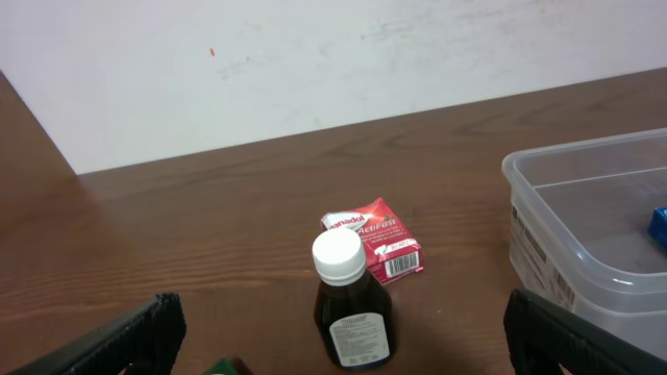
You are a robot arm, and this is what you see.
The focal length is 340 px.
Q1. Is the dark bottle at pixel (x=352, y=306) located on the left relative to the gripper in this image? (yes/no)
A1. No.

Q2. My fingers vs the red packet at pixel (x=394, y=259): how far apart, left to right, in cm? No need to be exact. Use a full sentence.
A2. Lining my fingers up with the red packet at pixel (x=394, y=259) takes a sideways move of 5 cm to the right.

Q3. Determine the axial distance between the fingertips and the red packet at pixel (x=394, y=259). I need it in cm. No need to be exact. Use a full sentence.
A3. The forward distance from the fingertips along the gripper's pointing direction to the red packet at pixel (x=394, y=259) is 16 cm.

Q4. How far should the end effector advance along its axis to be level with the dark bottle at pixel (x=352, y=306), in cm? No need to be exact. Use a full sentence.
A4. The approach-axis offset between the TCP and the dark bottle at pixel (x=352, y=306) is 8 cm.

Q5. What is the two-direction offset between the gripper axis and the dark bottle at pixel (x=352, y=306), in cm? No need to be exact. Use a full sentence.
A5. Aligning the claw with the dark bottle at pixel (x=352, y=306) in the gripper frame takes 1 cm to the right and 8 cm down.

